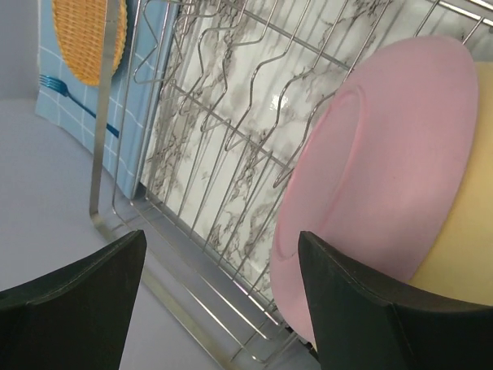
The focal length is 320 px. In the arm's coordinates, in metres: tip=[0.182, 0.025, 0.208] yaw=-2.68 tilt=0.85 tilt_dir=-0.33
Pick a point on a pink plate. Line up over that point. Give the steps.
Pink plate: at (377, 175)
Where the gripper would land: (362, 168)
Error right in the image ≈ 0.056 m
Error up in the image ≈ 0.031 m, ignoring height (the point only appears below the landing spot because of the viewpoint)
Image right, in the arm's axes = (cos(yaw), sin(yaw)) = (cos(-2.68), sin(-2.68)) = (-0.895, -0.445)
Image up, in the arm's axes = (-sin(yaw), cos(yaw)) = (0.445, -0.895)
Move = error right * image right + error up * image up = 0.056 * (-0.895, -0.445) + 0.031 * (0.445, -0.895) = (-0.036, -0.053) m
Goal = tip + move = (0.182, 0.025) + (-0.036, -0.053) = (0.146, -0.028) m
Distance to move = sqrt((-0.036)^2 + (-0.053)^2) = 0.064 m
Lined up to begin with (within 0.02 m)? 0.064 >= 0.02, so no
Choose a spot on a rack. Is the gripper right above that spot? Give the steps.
Rack: at (226, 308)
Where the gripper would land: (362, 168)
Error right in the image ≈ -0.142 m
Error up in the image ≈ -0.203 m
Image right, in the arm's axes = (cos(yaw), sin(yaw)) = (cos(-2.68), sin(-2.68)) = (-0.895, -0.445)
Image up, in the arm's axes = (-sin(yaw), cos(yaw)) = (0.445, -0.895)
Move = error right * image right + error up * image up = -0.142 * (-0.895, -0.445) + (-0.203) * (0.445, -0.895) = (0.037, 0.245) m
Goal = tip + move = (0.182, 0.025) + (0.037, 0.245) = (0.219, 0.270) m
Distance to move = sqrt(0.037^2 + 0.245^2) = 0.248 m
Lined up (within 0.02 m)? 0.248 >= 0.02, so no
